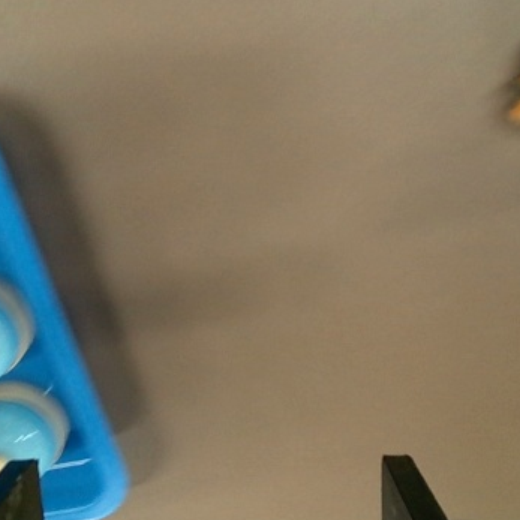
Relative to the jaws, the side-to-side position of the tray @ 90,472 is 87 millimetres left.
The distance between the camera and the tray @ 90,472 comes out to 362 millimetres.
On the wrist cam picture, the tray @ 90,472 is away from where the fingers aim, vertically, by 98 millimetres down.
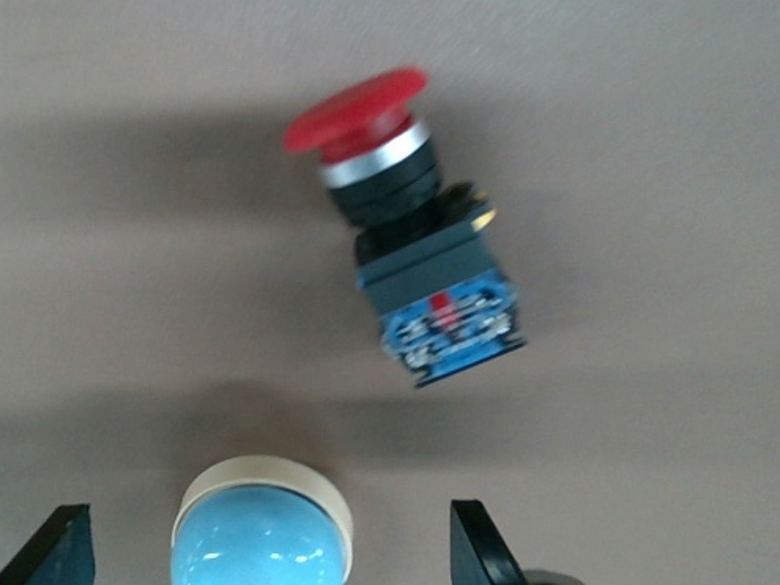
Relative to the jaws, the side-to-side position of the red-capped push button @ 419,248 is 38 millimetres right.
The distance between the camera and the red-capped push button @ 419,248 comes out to 154 millimetres.
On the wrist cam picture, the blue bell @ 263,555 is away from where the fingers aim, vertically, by 24 millimetres down.
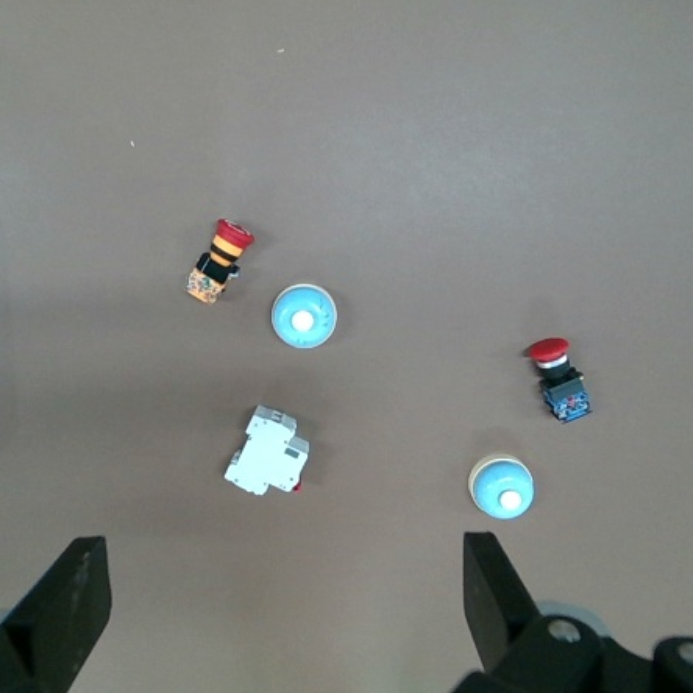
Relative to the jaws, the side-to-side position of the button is 87 millimetres left.
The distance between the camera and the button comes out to 572 millimetres.
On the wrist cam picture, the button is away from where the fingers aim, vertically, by 74 millimetres up.
